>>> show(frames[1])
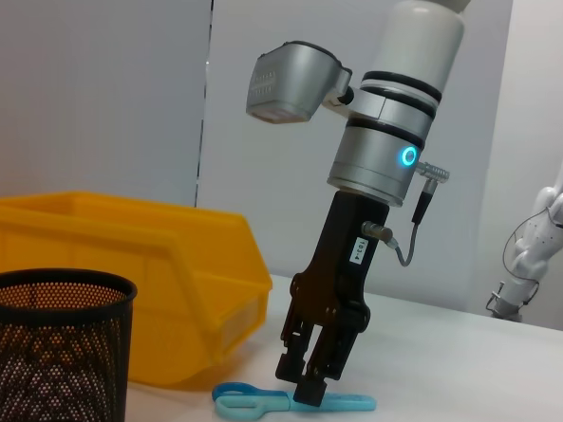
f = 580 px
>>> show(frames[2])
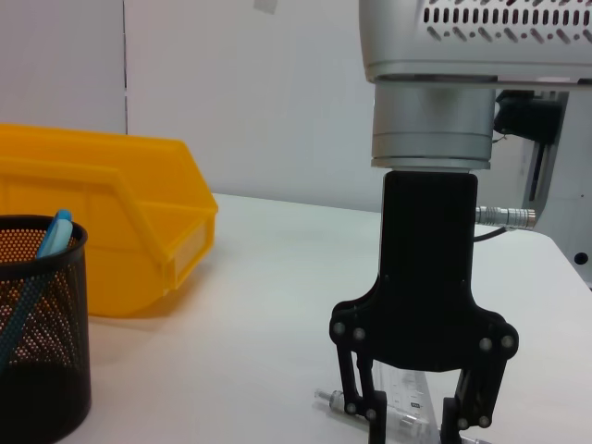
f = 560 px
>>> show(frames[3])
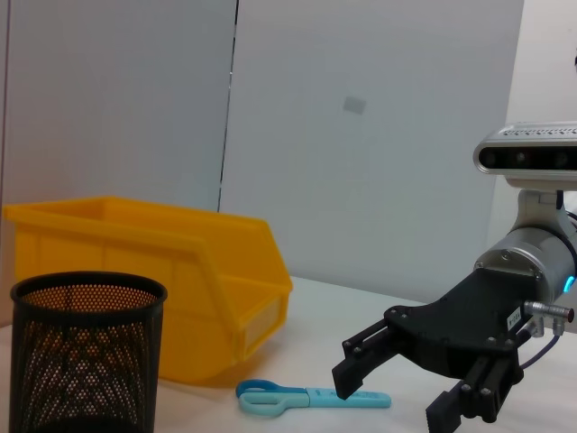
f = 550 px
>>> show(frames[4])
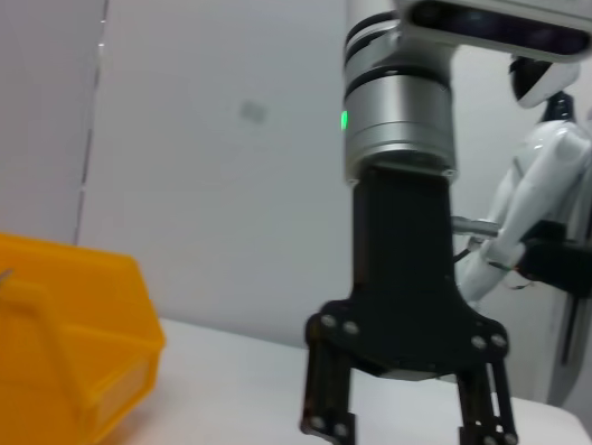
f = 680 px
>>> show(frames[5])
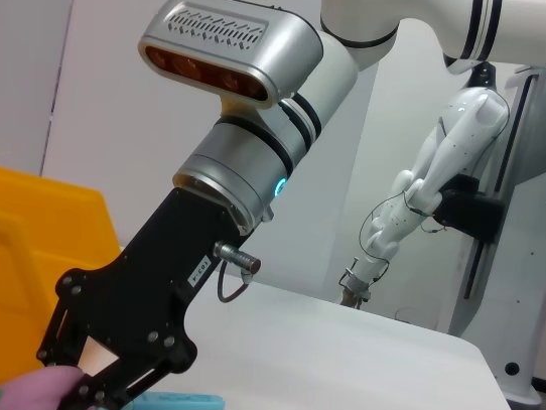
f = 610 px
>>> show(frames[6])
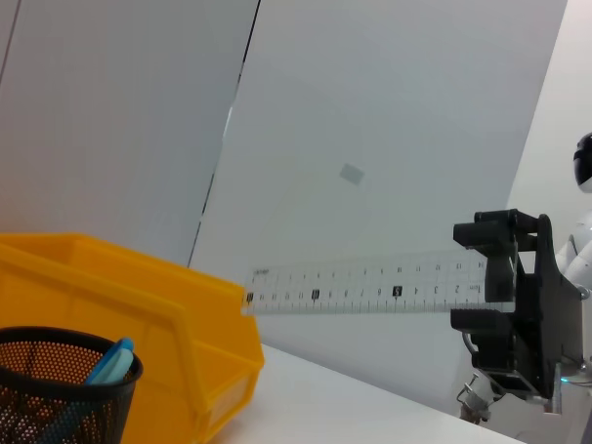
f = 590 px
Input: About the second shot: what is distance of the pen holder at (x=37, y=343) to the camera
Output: 11.3 inches.
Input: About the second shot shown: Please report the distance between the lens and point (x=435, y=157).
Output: 8.8 inches.
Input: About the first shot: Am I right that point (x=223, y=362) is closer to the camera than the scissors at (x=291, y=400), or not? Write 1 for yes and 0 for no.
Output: 0
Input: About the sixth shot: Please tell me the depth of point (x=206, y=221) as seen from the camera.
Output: 34.7 inches.
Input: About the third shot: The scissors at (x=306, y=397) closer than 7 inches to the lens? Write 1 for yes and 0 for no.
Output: 0
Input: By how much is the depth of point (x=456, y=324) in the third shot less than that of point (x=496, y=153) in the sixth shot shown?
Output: 17.9 inches.
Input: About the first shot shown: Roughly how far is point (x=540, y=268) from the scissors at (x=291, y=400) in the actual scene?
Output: 67.2 inches.
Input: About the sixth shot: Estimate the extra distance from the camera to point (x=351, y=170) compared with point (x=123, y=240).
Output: 4.7 inches.
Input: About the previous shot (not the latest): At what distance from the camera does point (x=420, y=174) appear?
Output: 85.7 inches.
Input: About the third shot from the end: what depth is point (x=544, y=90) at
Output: 81.4 inches.
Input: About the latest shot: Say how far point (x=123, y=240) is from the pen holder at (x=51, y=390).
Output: 17.8 inches.
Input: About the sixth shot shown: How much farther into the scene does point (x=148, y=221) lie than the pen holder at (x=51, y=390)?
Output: 18.9 inches.
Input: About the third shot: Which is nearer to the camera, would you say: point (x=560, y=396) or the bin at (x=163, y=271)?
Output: The bin at (x=163, y=271).
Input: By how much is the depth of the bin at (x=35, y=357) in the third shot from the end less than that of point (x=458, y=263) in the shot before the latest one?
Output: 69.1 inches.
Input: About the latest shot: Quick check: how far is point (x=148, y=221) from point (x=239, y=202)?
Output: 6.2 inches.
